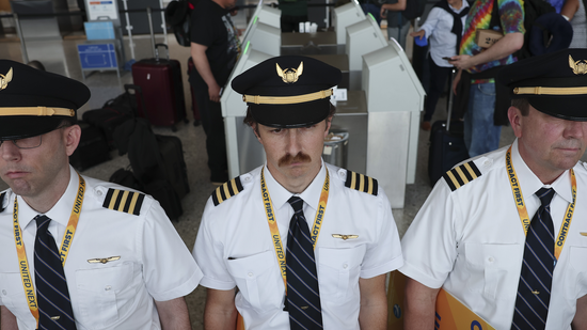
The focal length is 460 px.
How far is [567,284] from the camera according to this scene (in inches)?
52.4

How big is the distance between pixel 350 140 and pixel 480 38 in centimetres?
112

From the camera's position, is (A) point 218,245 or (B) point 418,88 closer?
(A) point 218,245

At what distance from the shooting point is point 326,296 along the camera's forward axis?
51.0 inches

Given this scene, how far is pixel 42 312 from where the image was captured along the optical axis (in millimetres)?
1217

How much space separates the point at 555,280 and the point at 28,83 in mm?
1538

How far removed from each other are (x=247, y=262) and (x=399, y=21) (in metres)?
5.76

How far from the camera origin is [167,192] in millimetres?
3345

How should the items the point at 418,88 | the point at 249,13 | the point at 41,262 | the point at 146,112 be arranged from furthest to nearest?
the point at 249,13, the point at 146,112, the point at 418,88, the point at 41,262

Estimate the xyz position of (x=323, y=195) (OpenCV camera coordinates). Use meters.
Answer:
(0.09, 0.09, 1.30)

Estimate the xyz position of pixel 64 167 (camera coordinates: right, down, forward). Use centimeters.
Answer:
(-63, 1, 126)

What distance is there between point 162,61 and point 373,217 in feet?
15.1

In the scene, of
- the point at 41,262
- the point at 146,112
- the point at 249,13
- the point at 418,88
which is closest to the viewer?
the point at 41,262

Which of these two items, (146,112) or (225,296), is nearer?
(225,296)

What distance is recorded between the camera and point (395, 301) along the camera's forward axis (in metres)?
1.57

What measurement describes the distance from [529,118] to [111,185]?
4.04ft

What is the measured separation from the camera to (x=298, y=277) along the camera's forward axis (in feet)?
4.10

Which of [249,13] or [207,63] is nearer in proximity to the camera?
[207,63]

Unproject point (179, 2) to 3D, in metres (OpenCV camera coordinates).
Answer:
(-1.12, -1.59, 4.52)

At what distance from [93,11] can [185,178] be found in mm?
5849

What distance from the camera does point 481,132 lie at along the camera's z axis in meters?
3.29

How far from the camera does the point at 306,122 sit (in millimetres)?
1170

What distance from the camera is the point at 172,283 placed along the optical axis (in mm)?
1311
